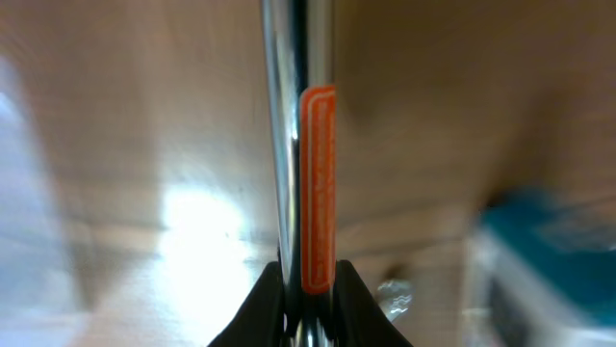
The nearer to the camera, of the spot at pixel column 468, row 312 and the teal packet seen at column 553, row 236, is the teal packet seen at column 553, row 236.
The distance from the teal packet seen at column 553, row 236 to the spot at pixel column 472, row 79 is 8 cm.
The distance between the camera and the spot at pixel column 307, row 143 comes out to 6 cm.
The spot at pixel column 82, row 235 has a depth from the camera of 18 cm.
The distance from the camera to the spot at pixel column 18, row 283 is 19 cm.
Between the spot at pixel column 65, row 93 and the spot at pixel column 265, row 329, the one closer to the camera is the spot at pixel column 265, row 329.
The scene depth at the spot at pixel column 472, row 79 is 16 cm.
